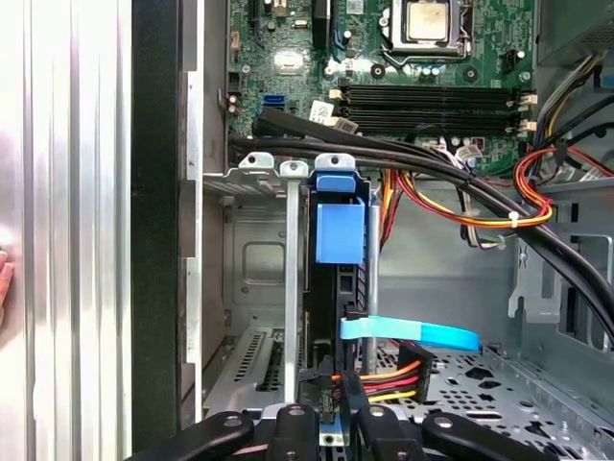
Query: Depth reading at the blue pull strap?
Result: Somewhere near 6.3 inches.
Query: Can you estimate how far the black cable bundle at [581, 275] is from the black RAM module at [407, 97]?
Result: About 6.9 inches, straight-line.
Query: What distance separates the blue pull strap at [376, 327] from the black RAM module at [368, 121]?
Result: Around 7.5 inches, point to point.
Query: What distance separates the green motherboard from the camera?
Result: I'd estimate 11.9 inches.
